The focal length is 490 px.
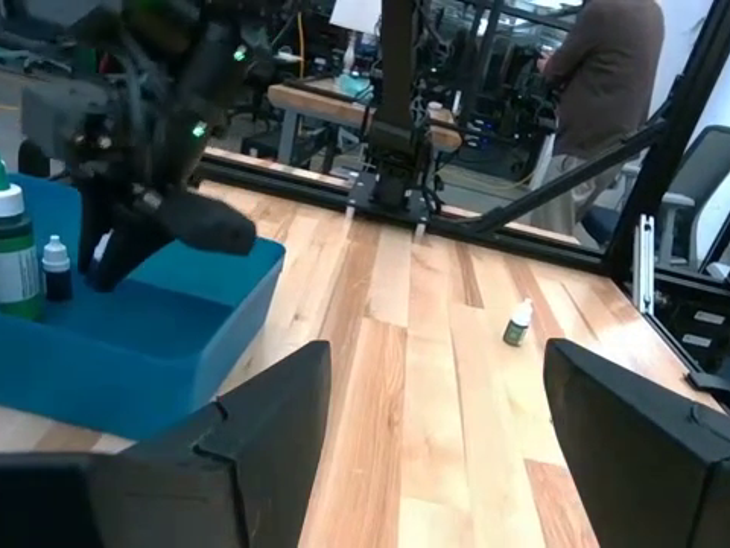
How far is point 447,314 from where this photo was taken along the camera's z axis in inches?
20.45

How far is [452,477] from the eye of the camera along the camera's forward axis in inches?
12.31

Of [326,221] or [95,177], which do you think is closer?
[95,177]

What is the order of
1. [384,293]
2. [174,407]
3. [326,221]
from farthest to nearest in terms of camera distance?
[326,221]
[384,293]
[174,407]

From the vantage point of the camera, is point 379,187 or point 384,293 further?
point 379,187

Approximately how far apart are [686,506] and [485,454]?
0.30 m

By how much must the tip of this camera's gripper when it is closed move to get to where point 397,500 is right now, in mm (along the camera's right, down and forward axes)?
(2, 113, 180)

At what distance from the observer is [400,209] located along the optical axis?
2.394 feet

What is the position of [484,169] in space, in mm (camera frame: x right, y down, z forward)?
(927, -804, 3758)

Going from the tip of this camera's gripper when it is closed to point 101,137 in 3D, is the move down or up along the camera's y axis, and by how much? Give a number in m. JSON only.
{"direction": "up", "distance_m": 0.099}

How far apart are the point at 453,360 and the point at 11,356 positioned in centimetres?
31.9

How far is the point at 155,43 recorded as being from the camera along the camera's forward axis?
29.8 centimetres

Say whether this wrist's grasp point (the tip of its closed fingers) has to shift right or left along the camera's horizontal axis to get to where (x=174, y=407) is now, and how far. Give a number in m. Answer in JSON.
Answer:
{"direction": "left", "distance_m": 0.122}

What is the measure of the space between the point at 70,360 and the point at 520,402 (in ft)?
1.05

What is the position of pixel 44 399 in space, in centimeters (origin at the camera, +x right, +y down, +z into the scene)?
(-17.8, 7.0, 28.4)

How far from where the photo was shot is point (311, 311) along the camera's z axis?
0.46 meters

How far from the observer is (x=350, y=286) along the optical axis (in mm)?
528

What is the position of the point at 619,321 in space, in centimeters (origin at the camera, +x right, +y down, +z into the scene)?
(32.0, 6.0, 59.6)

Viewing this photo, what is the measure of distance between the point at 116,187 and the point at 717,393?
0.57 meters

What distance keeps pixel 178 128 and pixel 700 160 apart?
2694 mm

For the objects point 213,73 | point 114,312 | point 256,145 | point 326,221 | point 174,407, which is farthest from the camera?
point 256,145

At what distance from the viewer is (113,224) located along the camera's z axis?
362 mm

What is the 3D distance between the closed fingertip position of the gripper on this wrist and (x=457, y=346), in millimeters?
366

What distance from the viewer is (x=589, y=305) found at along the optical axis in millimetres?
626

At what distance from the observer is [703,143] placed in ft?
7.62

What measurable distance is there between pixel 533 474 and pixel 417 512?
0.319 feet

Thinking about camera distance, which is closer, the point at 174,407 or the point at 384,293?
the point at 174,407
